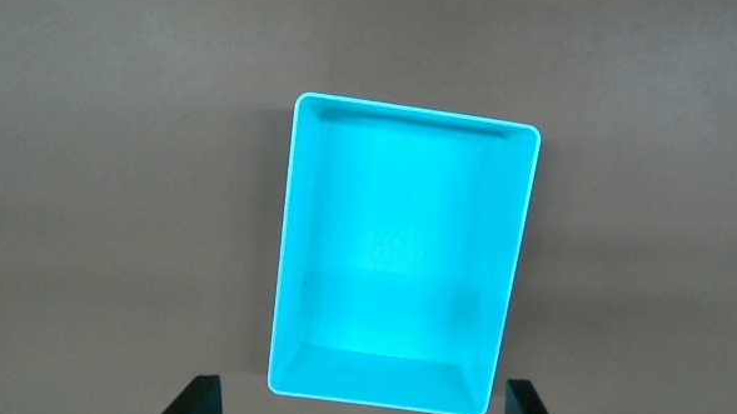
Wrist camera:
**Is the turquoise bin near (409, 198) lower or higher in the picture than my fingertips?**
higher

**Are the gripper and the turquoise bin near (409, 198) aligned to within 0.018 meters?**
no

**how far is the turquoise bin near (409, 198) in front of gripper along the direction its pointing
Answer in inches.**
16.3 inches

